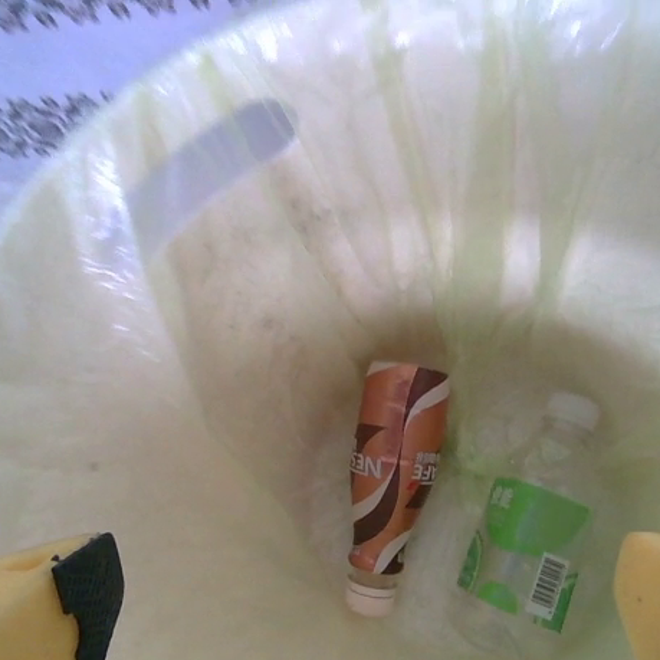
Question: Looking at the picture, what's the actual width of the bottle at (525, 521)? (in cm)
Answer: 6.2

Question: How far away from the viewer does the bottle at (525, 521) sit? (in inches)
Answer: 13.7

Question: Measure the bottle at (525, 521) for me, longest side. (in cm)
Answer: 16.5

